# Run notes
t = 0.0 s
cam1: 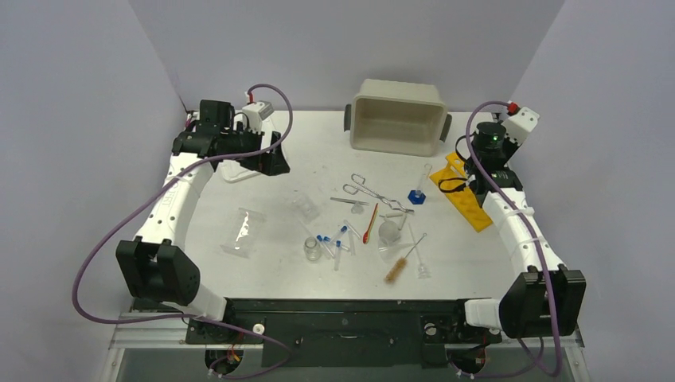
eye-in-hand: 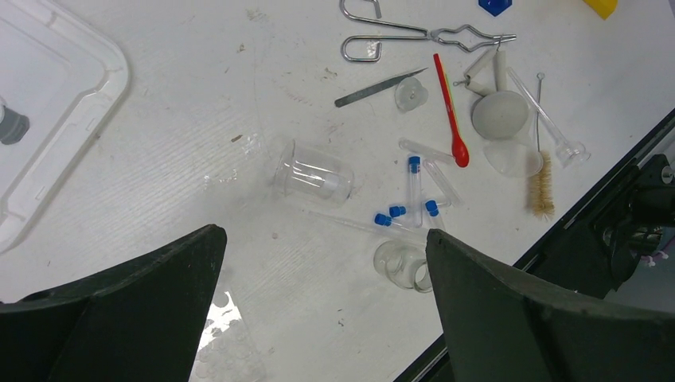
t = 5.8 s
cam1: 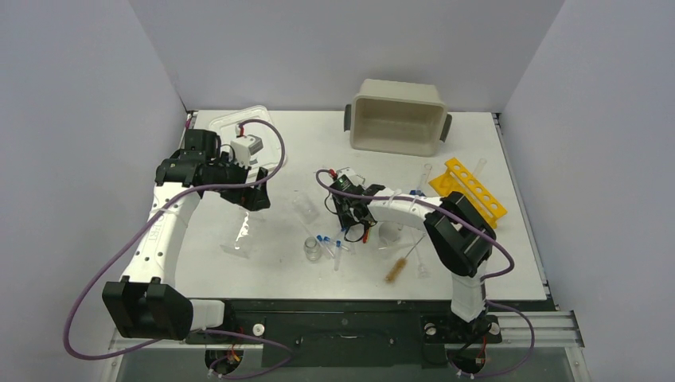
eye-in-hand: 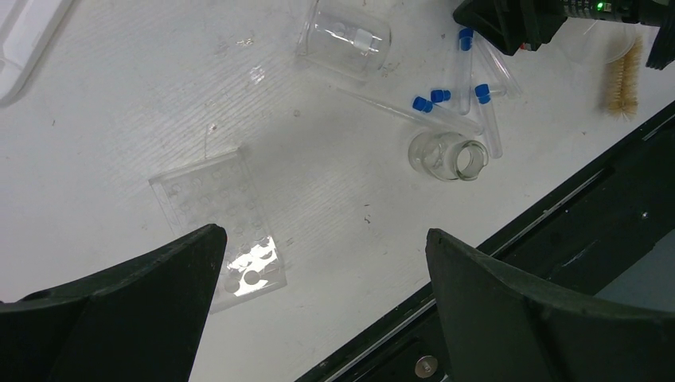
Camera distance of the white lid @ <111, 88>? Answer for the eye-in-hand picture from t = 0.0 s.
The white lid @ <111, 88> sits about 313 millimetres away.
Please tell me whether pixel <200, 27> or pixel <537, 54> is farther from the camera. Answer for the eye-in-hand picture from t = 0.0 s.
I'd go with pixel <537, 54>.
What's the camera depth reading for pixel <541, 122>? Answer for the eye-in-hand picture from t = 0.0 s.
Around 485 millimetres.
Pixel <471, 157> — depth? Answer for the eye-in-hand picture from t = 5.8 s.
About 289 millimetres.
